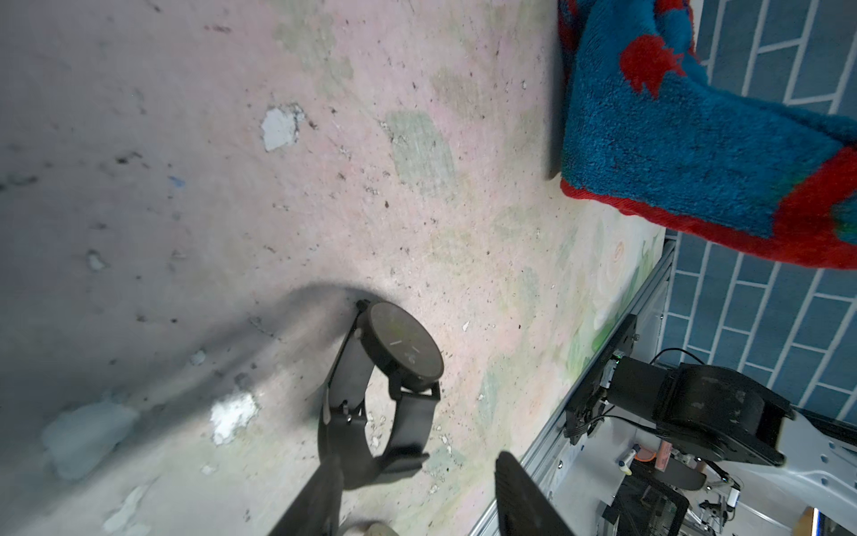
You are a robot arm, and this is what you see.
### Does the end effector need a leftward or rightward shift to align with the black watch at (388,341)?
left

### How far forward must the end effector still travel before its fingertips draw even with the black watch at (388,341), in cm?
3.0

### Give me the side offset to the cloth at (736,170), measured from the fingertips. (Unit: cm)
right 15.0

### How far into the scene is the cloth at (736,170), counting from the camera, in cm?
14.2

